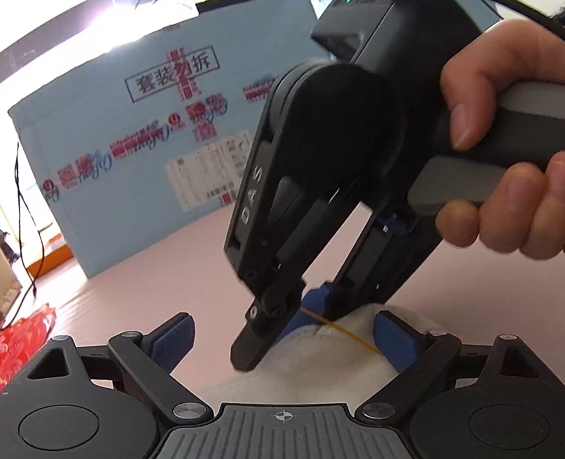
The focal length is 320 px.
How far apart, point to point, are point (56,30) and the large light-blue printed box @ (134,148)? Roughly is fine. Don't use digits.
one hundred forty-seven inches
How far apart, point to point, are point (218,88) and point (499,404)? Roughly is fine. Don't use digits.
eighteen inches
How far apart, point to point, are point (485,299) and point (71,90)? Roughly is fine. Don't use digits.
nineteen inches
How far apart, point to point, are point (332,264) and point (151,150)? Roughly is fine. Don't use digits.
twelve inches
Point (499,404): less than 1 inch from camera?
no
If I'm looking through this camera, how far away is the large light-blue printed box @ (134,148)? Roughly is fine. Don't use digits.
fifteen inches
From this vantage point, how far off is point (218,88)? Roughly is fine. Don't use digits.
sixteen inches
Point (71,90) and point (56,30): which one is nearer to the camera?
point (71,90)
